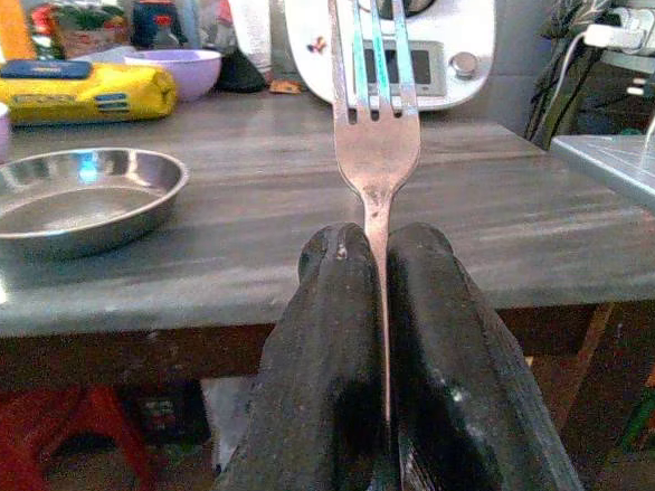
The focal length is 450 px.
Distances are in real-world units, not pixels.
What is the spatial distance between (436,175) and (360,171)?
0.330 metres

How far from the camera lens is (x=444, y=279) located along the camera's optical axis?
0.073m

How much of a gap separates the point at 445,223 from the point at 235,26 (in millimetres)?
592

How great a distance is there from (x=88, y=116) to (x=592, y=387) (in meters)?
0.586

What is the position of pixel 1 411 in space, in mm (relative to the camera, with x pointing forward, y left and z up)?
(519, 363, -184)

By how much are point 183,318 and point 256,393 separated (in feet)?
0.686

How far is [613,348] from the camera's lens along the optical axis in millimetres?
326

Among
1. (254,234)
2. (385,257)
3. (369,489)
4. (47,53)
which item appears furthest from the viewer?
(47,53)

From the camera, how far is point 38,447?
22.64 inches

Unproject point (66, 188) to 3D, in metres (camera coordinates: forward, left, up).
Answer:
(0.353, 0.201, 0.044)

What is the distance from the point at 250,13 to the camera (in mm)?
740

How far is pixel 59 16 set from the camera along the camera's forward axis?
65.3 centimetres

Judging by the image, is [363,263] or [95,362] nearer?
[363,263]

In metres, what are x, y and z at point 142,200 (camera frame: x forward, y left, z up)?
(0.345, 0.140, 0.034)

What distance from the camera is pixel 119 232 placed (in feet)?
0.955

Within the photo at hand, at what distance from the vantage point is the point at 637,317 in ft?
1.000

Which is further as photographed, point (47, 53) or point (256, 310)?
point (47, 53)

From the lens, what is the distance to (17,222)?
315 mm

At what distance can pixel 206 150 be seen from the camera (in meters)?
0.481

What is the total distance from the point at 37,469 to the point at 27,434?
0.168 feet

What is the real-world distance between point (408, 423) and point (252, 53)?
0.793 metres

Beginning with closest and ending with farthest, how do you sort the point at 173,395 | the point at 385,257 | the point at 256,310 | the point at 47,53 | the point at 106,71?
the point at 385,257 → the point at 256,310 → the point at 106,71 → the point at 47,53 → the point at 173,395

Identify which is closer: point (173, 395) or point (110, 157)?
point (110, 157)
